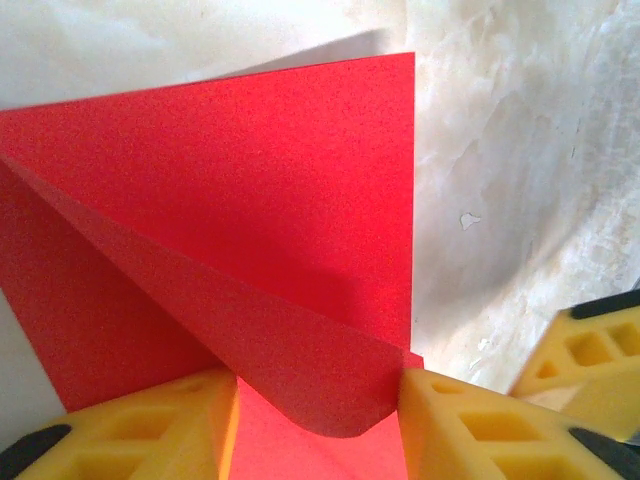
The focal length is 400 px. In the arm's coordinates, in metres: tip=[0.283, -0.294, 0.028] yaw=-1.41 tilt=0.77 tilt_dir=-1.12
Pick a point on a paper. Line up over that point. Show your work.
Paper: pixel (250, 200)
Spot straight below the gripper: (316, 386)
Gap right in the picture: about -0.010 m
Gap up in the picture: about 0.045 m
Picture right, in the arm's axes = (cos(yaw), sin(yaw)) = (cos(-1.41), sin(-1.41)) = (0.160, -0.987)
Picture up, in the arm's axes = (-sin(yaw), cos(yaw)) = (0.987, 0.160)
Move = gap right * picture right + gap up * picture up = -0.010 * (0.160, -0.987) + 0.045 * (0.987, 0.160) = (0.043, 0.017) m
Goal = tip + move = (0.283, -0.294) + (0.043, 0.017) = (0.326, -0.277) m
Distance to move = sqrt(0.043^2 + 0.017^2) = 0.046 m
Lined up before the move (within 0.02 m)? 0.046 >= 0.02, so no
